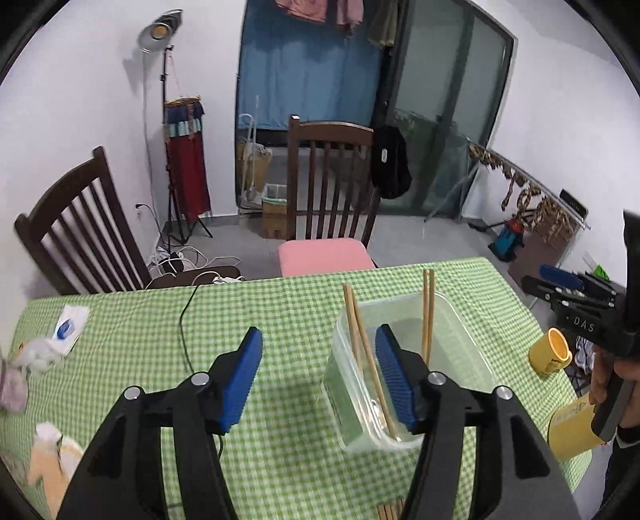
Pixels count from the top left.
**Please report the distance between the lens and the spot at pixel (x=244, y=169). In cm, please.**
188

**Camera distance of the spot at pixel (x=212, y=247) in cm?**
160

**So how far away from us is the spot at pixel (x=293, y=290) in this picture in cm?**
48

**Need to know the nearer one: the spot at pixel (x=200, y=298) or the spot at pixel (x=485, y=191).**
spot at pixel (x=200, y=298)

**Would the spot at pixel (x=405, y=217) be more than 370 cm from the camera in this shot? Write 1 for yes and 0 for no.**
0

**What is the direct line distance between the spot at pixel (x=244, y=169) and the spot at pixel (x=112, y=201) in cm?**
146

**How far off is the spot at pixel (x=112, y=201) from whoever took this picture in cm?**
56

